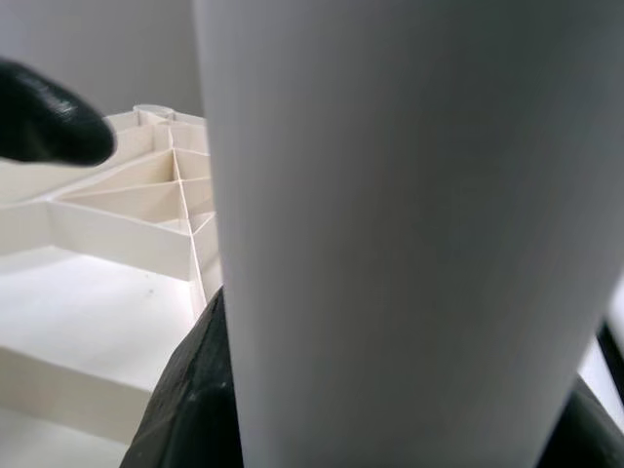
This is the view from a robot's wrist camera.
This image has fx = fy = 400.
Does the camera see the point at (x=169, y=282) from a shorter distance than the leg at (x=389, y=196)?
no

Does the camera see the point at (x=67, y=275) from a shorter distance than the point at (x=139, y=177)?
yes

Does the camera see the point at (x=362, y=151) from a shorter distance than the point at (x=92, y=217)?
yes

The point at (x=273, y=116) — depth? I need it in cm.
5.0cm

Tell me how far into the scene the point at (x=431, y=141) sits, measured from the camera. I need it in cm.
4.5cm

